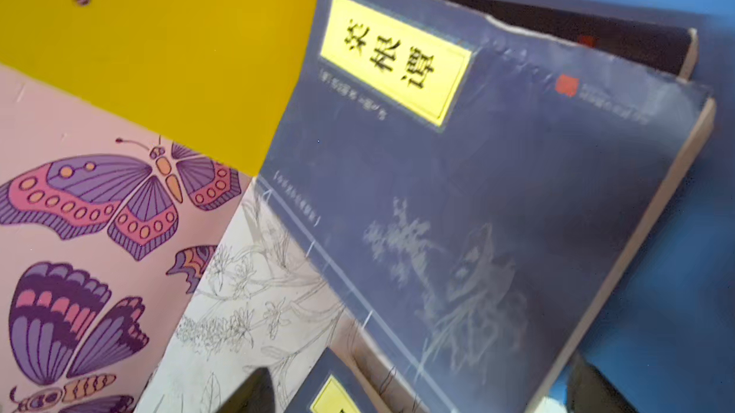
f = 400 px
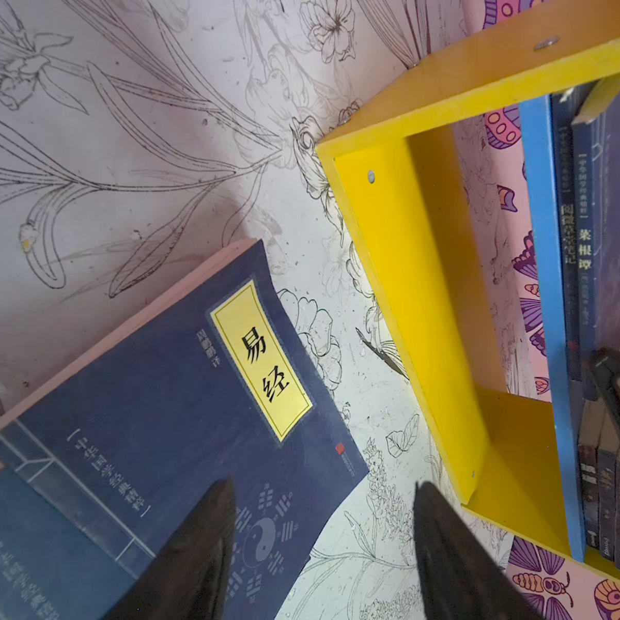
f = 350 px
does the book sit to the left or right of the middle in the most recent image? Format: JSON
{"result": "left"}
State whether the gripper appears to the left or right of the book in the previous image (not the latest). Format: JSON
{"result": "left"}
